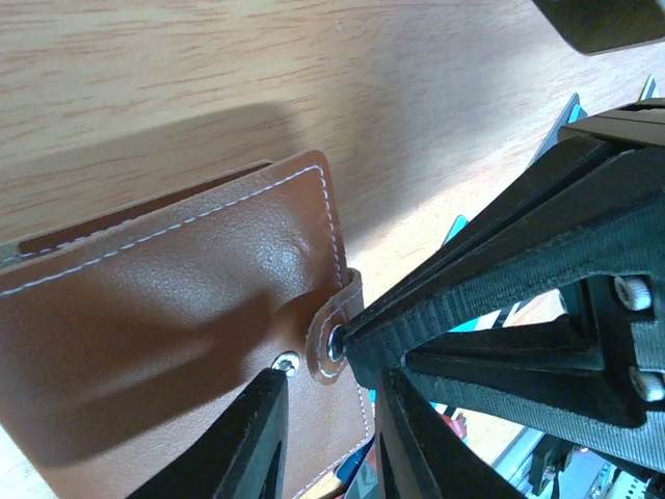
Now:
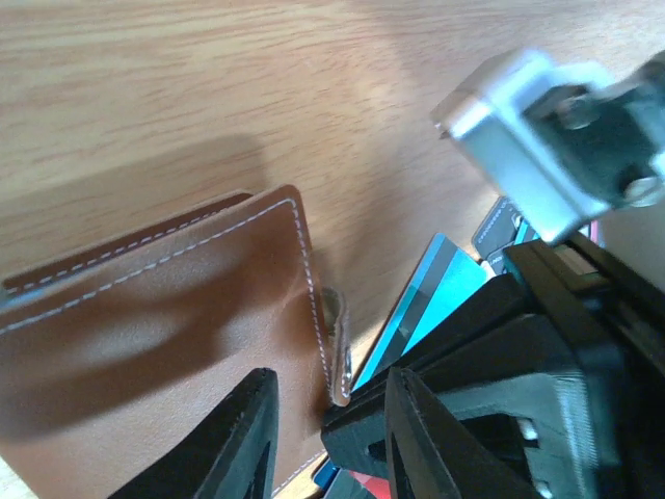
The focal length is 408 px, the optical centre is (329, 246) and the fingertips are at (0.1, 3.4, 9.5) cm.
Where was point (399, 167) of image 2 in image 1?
[425, 145]
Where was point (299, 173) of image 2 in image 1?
[329, 144]
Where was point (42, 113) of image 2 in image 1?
[76, 63]
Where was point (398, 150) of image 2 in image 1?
[424, 126]
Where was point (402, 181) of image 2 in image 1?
[427, 159]
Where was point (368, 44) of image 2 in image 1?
[398, 13]
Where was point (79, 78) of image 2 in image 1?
[114, 27]
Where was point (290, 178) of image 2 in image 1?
[319, 149]
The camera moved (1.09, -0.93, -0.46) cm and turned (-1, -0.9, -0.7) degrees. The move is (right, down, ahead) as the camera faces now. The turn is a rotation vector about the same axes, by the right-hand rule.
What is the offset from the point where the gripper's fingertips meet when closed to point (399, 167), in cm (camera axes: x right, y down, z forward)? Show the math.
Match in image 1: (425, 145)
Lens distortion: small
Corrected for the turn = (425, 145) rotated by (1, 0.9, 0.7) degrees = (434, 138)
Disparity in x = 434 - 399 = 35 px
Pixels from centre = 434 - 329 = 105 px
Depth = (focal length × move right - pixels from centre × move ahead) / disparity = (408 × 1.09 - 105 × (-0.46)) / 35 = (444.72 - (-48.3)) / 35 = 493.02 / 35 = 14.1 cm
Right of the camera = (x - centre x) × depth / focal length = (399 - 329) × 14.1 / 408 = 2.4 cm
Down from the camera = (y - centre y) × depth / focal length = (167 - 246) × 14.1 / 408 = -2.7 cm
Offset = (right, down, depth) - fingertips = (2.4, -2.7, 14.1) - (0.1, 3.4, 9.5) = (2.3, -6.1, 4.6) cm
Would closing now pinch that exact spot? no
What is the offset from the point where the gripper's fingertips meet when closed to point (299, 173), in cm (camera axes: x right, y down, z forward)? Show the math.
Match in image 1: (329, 144)
Lens distortion: small
Corrected for the turn = (329, 144) rotated by (1, 0.9, 0.7) degrees = (337, 136)
Disparity in x = 337 - 299 = 38 px
Pixels from centre = 337 - 329 = 8 px
Depth = (focal length × move right - pixels from centre × move ahead) / disparity = (408 × 1.09 - 8 × (-0.46)) / 38 = (444.72 - (-3.68)) / 38 = 448.4 / 38 = 11.8 cm
Right of the camera = (x - centre x) × depth / focal length = (299 - 329) × 11.8 / 408 = -0.9 cm
Down from the camera = (y - centre y) × depth / focal length = (173 - 246) × 11.8 / 408 = -2.1 cm
Offset = (right, down, depth) - fingertips = (-0.9, -2.1, 11.8) - (0.1, 3.4, 9.5) = (-1.0, -5.5, 2.3) cm
Would closing now pinch that exact spot? no
